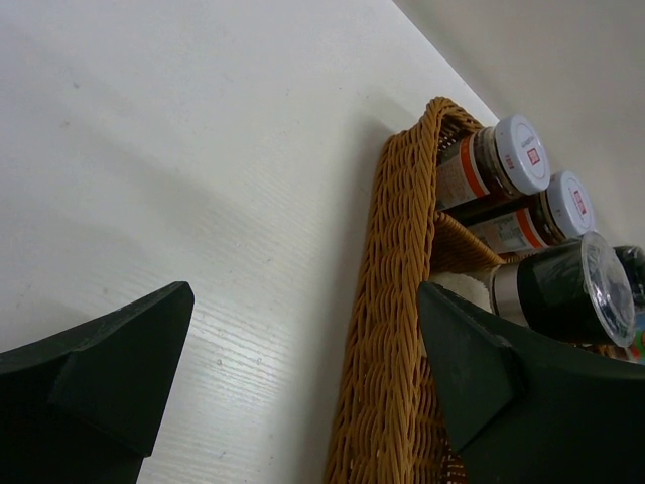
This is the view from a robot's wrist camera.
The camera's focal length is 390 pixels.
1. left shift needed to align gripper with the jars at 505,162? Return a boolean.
false
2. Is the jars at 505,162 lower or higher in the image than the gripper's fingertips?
higher
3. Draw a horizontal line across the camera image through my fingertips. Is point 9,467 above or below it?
below
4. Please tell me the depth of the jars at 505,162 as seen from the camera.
279 millimetres
